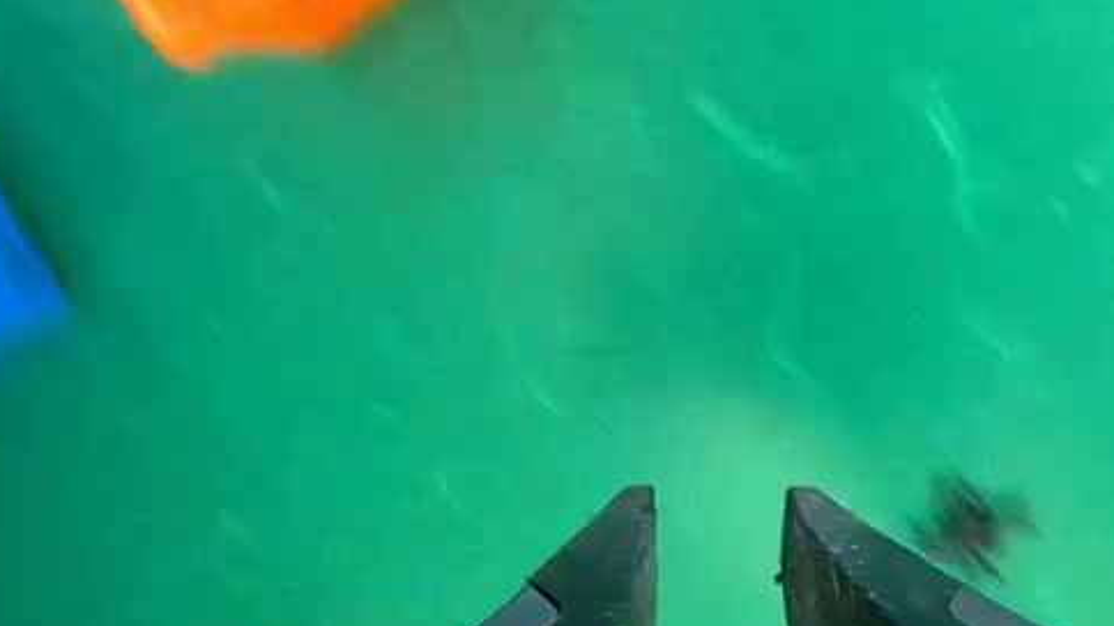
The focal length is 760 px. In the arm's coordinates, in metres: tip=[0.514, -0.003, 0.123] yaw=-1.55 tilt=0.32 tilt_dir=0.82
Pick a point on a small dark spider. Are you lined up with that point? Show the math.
Small dark spider: pixel (977, 518)
Spot straight below the gripper: (792, 412)
Gap right in the picture ~ 0.054 m
Gap up in the picture ~ -0.030 m
Picture right, in the arm's axes = (cos(yaw), sin(yaw)) = (cos(-1.55), sin(-1.55)) = (0.021, -1.000)
Picture up, in the arm's axes = (-sin(yaw), cos(yaw)) = (1.000, 0.021)
Move = gap right * picture right + gap up * picture up = 0.054 * (0.021, -1.000) + (-0.030) * (1.000, 0.021) = (-0.029, -0.055) m
Target = tip + move = (0.514, -0.003) + (-0.029, -0.055) = (0.485, -0.058) m
Distance to move = sqrt((-0.029)**2 + (-0.055)**2) = 0.062 m
Lined up (within 0.02 m)? 0.062 >= 0.02, so no
